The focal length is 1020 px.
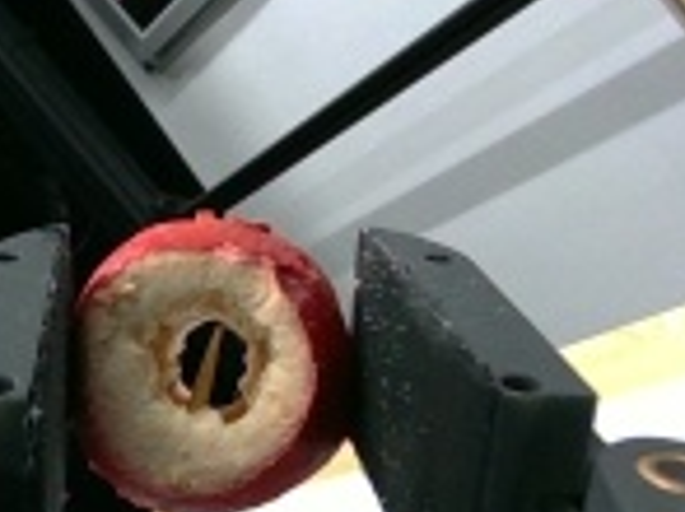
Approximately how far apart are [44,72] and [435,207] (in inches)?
26.07

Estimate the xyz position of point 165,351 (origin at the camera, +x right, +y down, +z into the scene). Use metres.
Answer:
(-0.019, 0.010, 0.106)

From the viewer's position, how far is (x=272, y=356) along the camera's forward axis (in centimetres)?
10.5

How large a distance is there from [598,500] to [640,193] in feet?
5.04

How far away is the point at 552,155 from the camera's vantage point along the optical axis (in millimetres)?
1582

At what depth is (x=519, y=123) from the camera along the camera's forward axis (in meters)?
1.58

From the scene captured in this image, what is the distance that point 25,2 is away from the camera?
157.3 centimetres

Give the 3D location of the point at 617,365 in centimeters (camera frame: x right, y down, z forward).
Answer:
(12.1, 5.0, 49.6)

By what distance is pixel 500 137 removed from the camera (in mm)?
1599

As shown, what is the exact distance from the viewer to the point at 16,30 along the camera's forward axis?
1515mm

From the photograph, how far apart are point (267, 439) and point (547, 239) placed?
1.57 metres

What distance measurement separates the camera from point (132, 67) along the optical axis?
1.76 metres

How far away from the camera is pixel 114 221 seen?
156.1 cm

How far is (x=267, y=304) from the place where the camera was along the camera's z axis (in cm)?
10.4

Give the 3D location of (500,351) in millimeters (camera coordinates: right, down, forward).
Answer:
(12, 8, 84)
